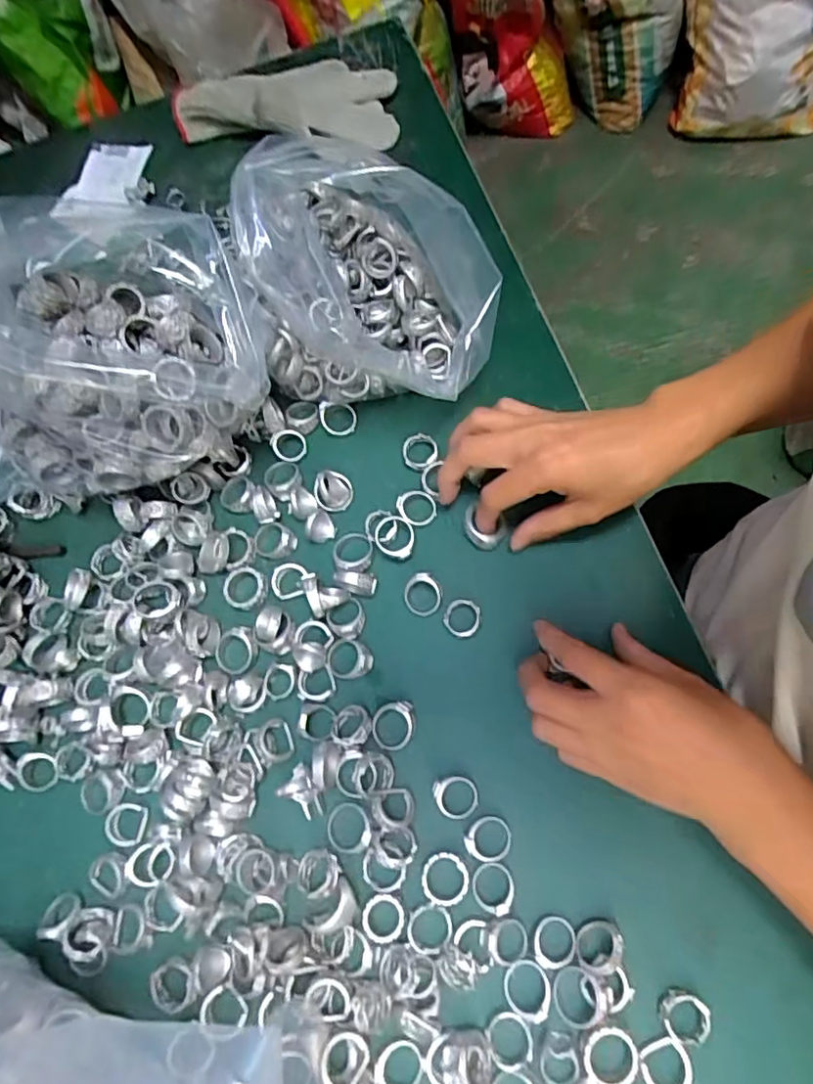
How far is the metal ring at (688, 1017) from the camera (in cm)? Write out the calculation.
Edge pixels: (685, 989), (685, 1046)
Actual span ≈ 2.8 cm
Span in the image = 1046 - 989 = 57 px
Focal length ≈ 600 px
Depth = focal length * actual span / span in the image = 600 * 2.8 / 57 = 29.5 cm
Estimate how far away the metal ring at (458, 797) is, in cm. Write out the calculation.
Edge pixels: (432, 794), (478, 794)
Actual span ≈ 2.6 cm
Span in the image = 478 - 432 = 46 px
Depth = focal length * actual span / span in the image = 600 * 2.6 / 46 = 33.9 cm
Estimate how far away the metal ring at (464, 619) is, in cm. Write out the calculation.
Edge pixels: (462, 599), (462, 639)
Actual span ≈ 2.5 cm
Span in the image = 639 - 599 = 40 px
Depth = focal length * actual span / span in the image = 600 * 2.5 / 40 = 37.5 cm
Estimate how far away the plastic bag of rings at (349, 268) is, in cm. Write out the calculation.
Edge pixels: (239, 266), (497, 266)
Actual span ≈ 16.5 cm
Span in the image = 497 - 239 = 258 px
Depth = focal length * actual span / span in the image = 600 * 16.5 / 258 = 38.4 cm
